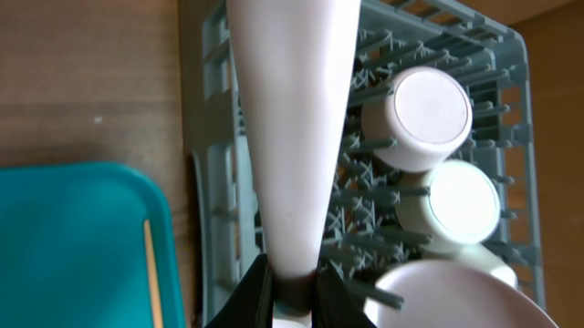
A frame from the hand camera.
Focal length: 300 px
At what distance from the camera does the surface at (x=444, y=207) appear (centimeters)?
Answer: 33.0 cm
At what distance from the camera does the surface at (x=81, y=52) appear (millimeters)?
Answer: 227 mm
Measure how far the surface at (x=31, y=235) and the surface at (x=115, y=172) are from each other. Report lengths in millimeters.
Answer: 66 mm
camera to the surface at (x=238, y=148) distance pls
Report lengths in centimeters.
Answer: 19.1 cm
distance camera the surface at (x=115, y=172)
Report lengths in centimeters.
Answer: 22.6 cm
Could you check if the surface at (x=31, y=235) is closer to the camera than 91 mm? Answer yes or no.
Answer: No
